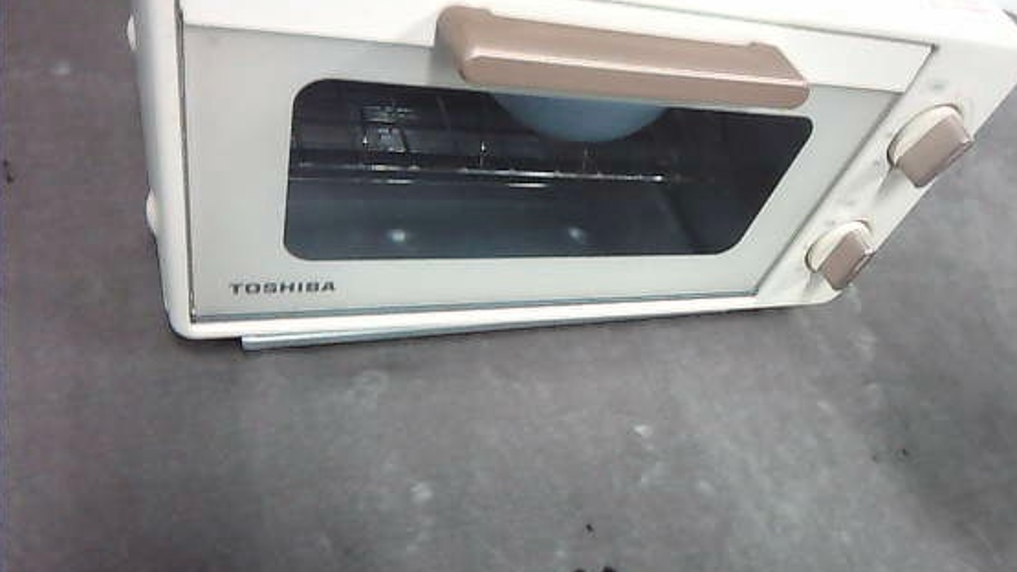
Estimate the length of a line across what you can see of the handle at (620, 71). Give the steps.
Actual size ~ 2.3 cm
Edge pixels: (618, 97), (625, 34)
Size in the image = sqrt((625 - 618)**2 + (97 - 34)**2) = 63 px
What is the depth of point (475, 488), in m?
0.392
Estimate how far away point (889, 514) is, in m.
0.472
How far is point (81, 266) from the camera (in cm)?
39.2
